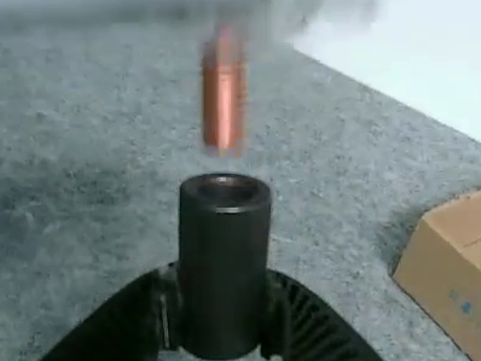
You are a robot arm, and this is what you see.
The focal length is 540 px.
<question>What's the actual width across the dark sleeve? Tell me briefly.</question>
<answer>0.8 inches</answer>
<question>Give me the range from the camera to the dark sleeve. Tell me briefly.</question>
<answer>4.4 inches, roughly.</answer>
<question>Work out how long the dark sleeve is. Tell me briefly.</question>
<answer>Approximately 1.6 inches.</answer>
